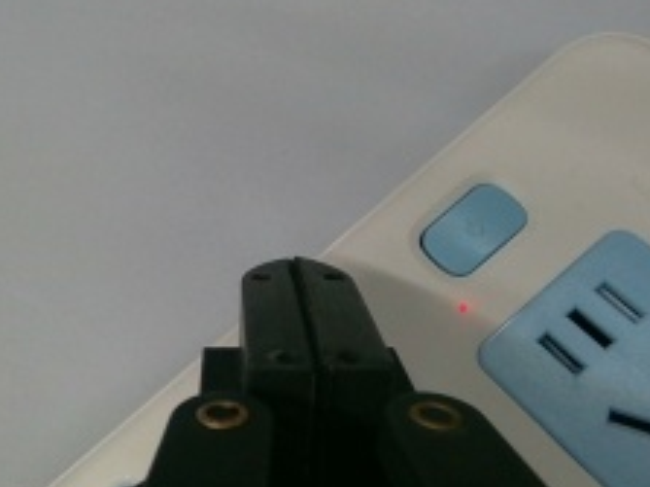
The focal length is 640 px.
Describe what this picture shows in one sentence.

A black two-fingered gripper is in front of a white power strip with a blue switch, a blue socket panel and a glowing red light, on a plain pale grey surface.

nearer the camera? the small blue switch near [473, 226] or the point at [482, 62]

small blue switch near [473, 226]

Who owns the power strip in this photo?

The photo can't tell.

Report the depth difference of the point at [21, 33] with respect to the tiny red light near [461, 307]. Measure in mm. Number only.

76

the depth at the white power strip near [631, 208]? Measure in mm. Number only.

116

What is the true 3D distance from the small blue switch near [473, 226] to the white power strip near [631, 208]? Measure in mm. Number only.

25

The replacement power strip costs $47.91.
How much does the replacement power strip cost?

$47.91

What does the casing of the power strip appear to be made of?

Plastic

